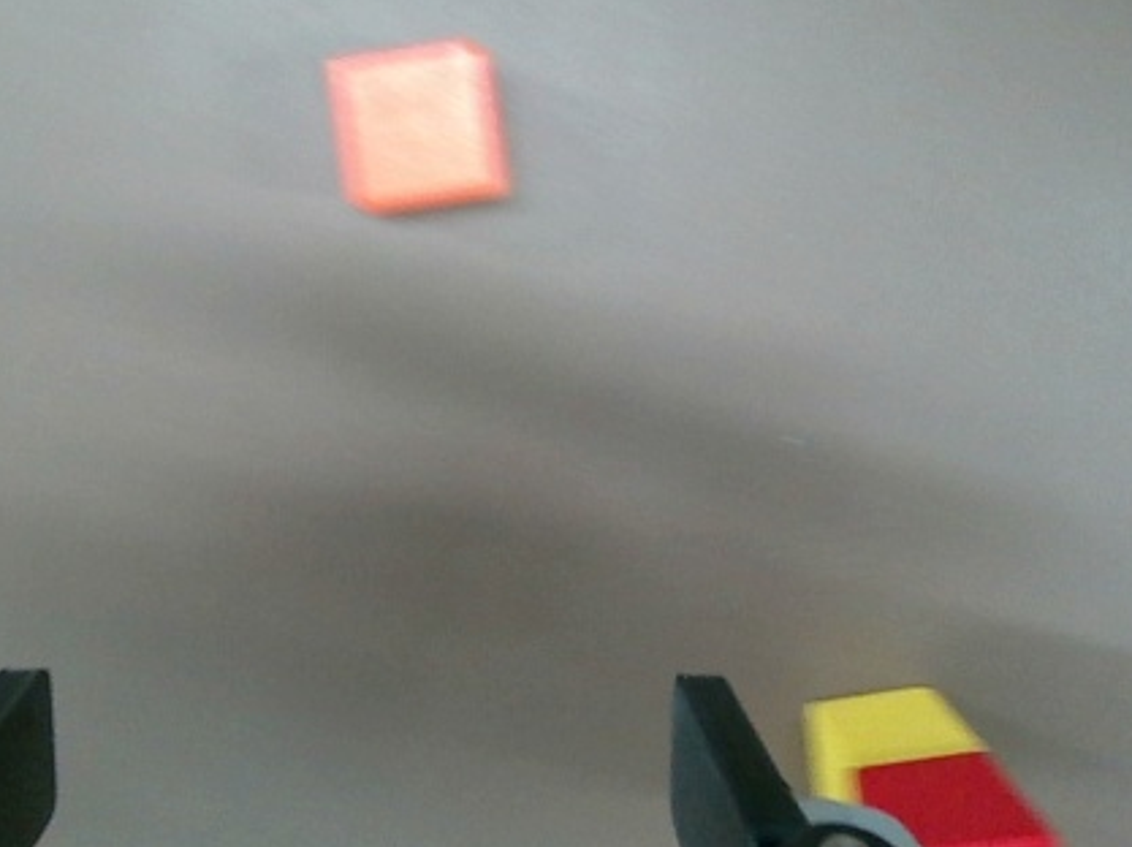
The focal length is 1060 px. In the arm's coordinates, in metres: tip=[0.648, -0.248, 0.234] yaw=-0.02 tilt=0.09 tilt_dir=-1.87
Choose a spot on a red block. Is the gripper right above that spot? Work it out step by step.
Red block: at (981, 832)
Spot straight below the gripper: (421, 350)
Gap right in the image ≈ 0.183 m
Gap up in the image ≈ -0.142 m
Image right, in the arm's axes = (cos(yaw), sin(yaw)) = (cos(-0.02), sin(-0.02)) = (1.000, -0.020)
Image up, in the arm's axes = (-sin(yaw), cos(yaw)) = (0.020, 1.000)
Move = gap right * image right + gap up * image up = 0.183 * (1.000, -0.020) + (-0.142) * (0.020, 1.000) = (0.180, -0.146) m
Goal = tip + move = (0.648, -0.248) + (0.180, -0.146) = (0.828, -0.394) m
Length of the move = sqrt(0.180^2 + (-0.146)^2) = 0.232 m
Lined up (within 0.02 m)? 0.232 >= 0.02, so no
